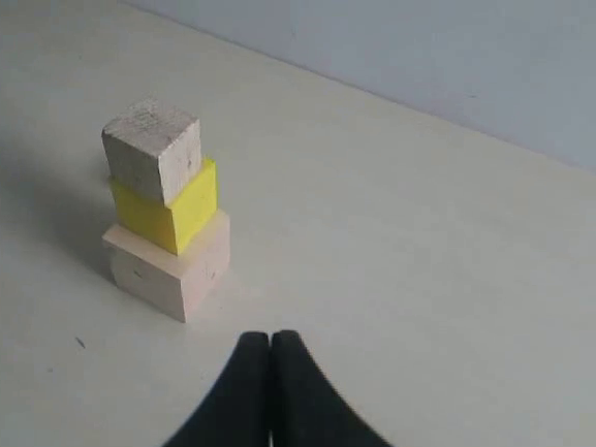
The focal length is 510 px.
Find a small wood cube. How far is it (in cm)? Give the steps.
Pixel: (152, 144)
Endpoints: (105, 125), (197, 171)
Span in the image = sqrt((197 - 105)^2 + (171 - 125)^2) = 103 px
True span ≈ 7.5 cm
Distance from the camera = focal length * true span / span in the image = 510 * 7.5 / 103 = 37.1 cm
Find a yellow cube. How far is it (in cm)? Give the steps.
Pixel: (169, 227)
Endpoints: (119, 221), (216, 200)
Span in the image = sqrt((216 - 119)^2 + (221 - 200)^2) = 99 px
True span ≈ 8.4 cm
Distance from the camera = focal length * true span / span in the image = 510 * 8.4 / 99 = 43.3 cm
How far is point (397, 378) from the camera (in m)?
0.453
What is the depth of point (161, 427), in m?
0.419
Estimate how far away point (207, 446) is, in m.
0.072
